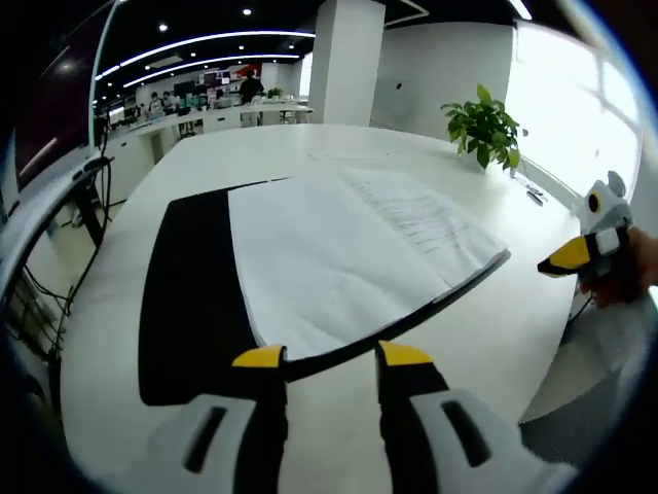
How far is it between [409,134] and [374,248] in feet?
3.906

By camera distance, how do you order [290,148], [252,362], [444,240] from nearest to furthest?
[252,362] < [444,240] < [290,148]

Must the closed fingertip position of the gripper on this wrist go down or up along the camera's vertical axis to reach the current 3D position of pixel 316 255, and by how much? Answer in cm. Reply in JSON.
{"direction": "up", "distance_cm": 5.0}

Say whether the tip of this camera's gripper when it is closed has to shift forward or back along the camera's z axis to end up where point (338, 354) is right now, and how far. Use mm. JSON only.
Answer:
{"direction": "forward", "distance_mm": 34}

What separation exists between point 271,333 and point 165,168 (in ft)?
1.844

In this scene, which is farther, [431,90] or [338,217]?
[431,90]

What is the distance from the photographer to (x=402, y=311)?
0.579ft

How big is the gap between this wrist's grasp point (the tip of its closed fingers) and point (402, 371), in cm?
4.6

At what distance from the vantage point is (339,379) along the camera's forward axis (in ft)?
0.439

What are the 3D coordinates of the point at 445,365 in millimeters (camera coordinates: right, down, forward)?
(95, 99, 142)

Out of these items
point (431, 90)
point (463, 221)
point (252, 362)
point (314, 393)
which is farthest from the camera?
point (431, 90)

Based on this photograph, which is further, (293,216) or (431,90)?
(431,90)

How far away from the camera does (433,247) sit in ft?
0.795

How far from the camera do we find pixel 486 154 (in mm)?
621

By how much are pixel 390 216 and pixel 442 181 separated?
30.7 cm

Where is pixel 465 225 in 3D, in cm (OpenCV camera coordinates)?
(20.9, -3.3, 29.1)

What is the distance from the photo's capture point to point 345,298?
7.25 inches

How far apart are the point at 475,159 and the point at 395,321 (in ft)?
2.783

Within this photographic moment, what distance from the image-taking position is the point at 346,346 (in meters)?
0.155

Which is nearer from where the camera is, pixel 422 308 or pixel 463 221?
pixel 422 308

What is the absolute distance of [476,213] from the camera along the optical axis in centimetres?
36.8

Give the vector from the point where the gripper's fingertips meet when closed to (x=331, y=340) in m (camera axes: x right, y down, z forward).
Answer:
(-0.003, 0.012, 0.039)

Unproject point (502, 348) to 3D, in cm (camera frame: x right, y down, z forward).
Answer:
(17.3, 10.2, 15.0)

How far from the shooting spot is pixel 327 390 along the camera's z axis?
126 millimetres

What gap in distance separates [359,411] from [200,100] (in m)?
5.947

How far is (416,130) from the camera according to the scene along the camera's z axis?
2.594m
